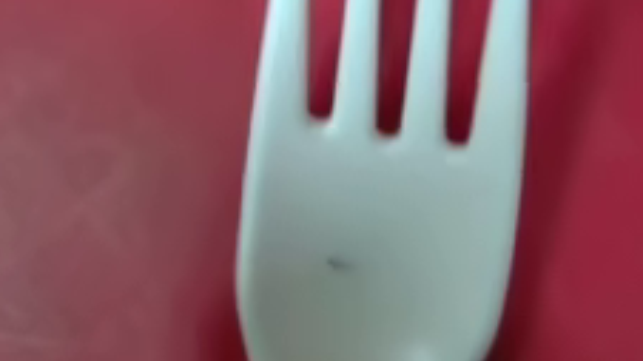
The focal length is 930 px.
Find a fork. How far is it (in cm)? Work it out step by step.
Pixel: (379, 211)
Edges: (237, 257), (504, 279)
Size in pixels = sqrt((504 - 237)^2 + (279 - 257)^2) = 268 px
Physical size: about 2.5 cm
Depth = focal length * physical size / size in pixels = 930 * 2.5 / 268 = 8.7 cm
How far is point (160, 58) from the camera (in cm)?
9.0
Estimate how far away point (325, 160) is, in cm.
8.3
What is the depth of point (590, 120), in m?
0.081
